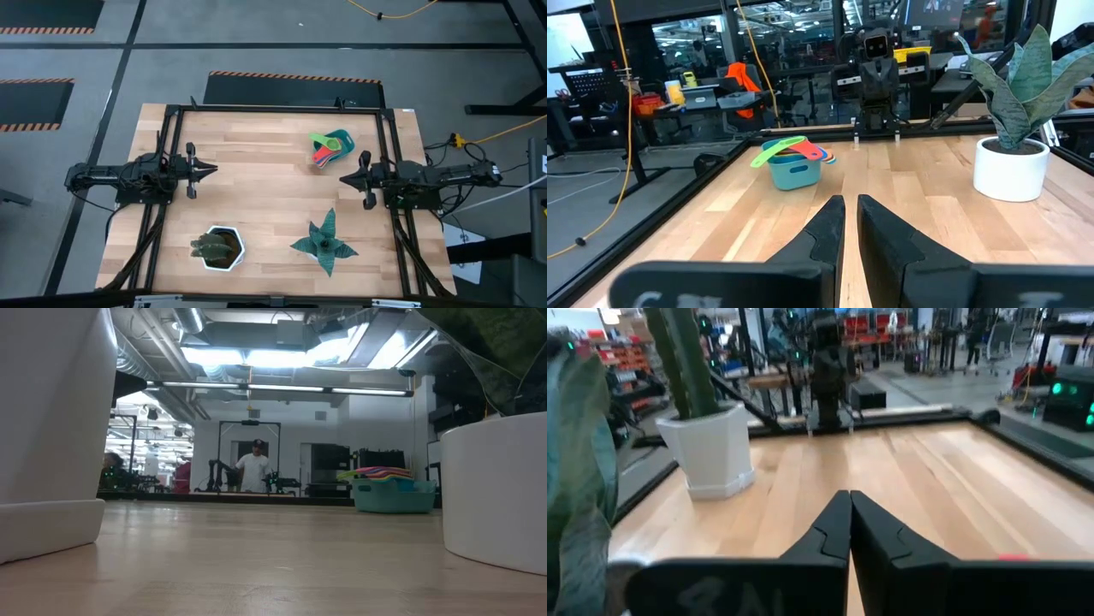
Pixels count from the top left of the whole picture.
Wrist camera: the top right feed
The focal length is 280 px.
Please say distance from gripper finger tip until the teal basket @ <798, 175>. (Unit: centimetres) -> roughly 40.1 cm
